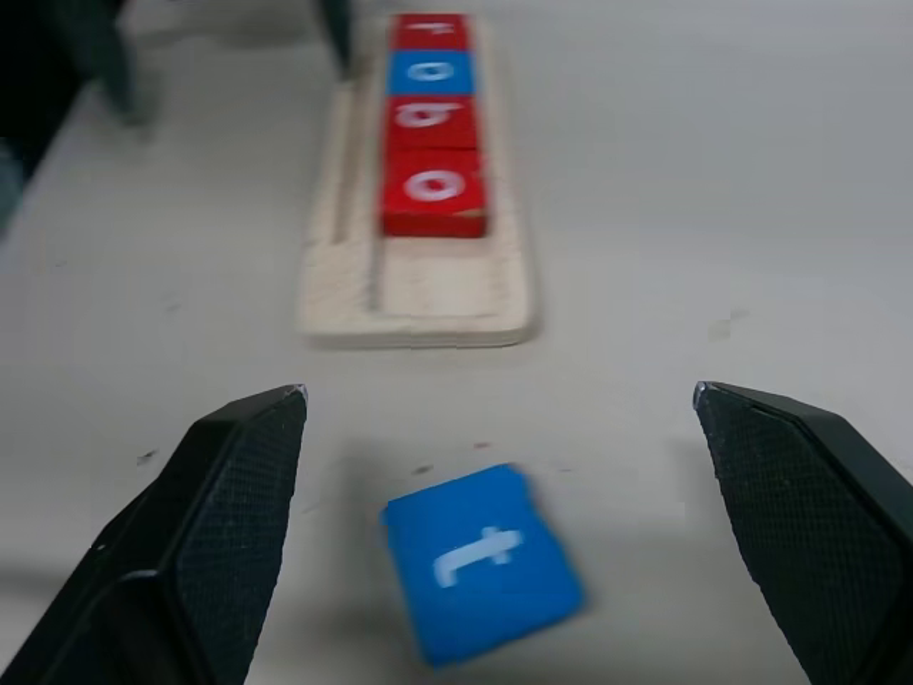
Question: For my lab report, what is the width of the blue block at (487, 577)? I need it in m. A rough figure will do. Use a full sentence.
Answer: A gripper closing on the blue block at (487, 577) needs an opening of about 0.03 meters.

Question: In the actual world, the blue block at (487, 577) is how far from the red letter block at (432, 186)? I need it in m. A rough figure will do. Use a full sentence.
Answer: Measured point to point, the blue block at (487, 577) and the red letter block at (432, 186) are 0.11 meters apart.

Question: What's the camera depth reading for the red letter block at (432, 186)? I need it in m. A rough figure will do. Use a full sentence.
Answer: Along the camera's viewing axis, the red letter block at (432, 186) is 0.16 meters out.

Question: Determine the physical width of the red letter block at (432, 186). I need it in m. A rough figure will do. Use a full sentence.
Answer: A grasp on the red letter block at (432, 186) requires a jaw opening of about 0.03 meters.

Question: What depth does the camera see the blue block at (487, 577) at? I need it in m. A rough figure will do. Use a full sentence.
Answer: The distance between the lens and the blue block at (487, 577) is 0.10 meters.

